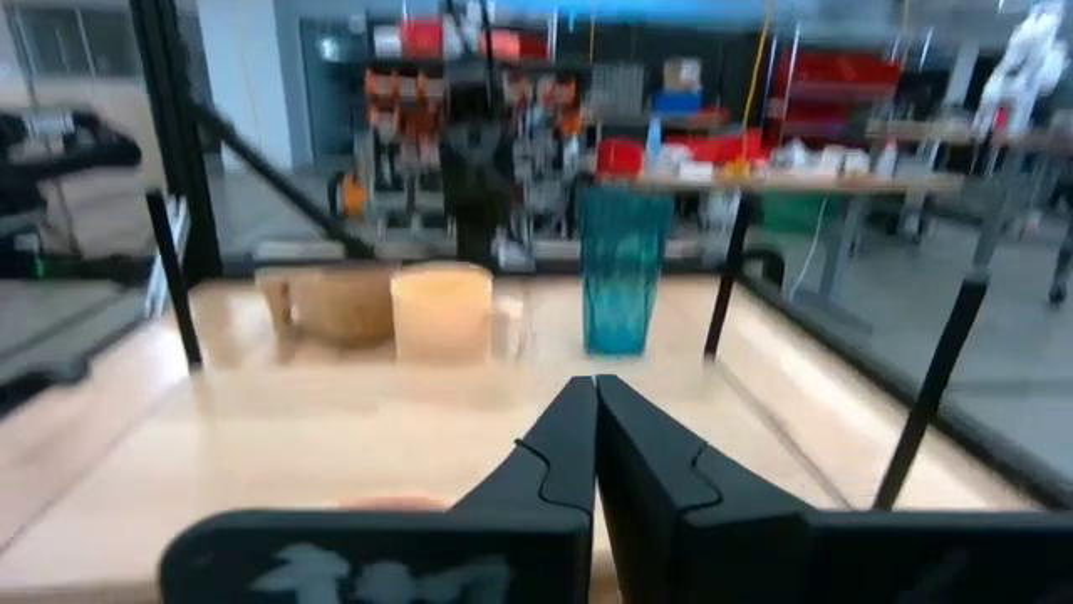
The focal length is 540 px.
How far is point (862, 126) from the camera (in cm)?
371.3
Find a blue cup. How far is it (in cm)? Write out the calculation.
Location: (627, 217)
Edges: (584, 270), (659, 270)
Size in the image = 659 - 584 = 75 px
True size ≈ 7.0 cm
Distance = focal length * true size / size in the image = 540 * 7.0 / 75 = 50.4 cm
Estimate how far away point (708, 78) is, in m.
3.810
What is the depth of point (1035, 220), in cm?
324.8
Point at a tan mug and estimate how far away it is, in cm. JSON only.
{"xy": [329, 302], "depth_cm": 52.9}
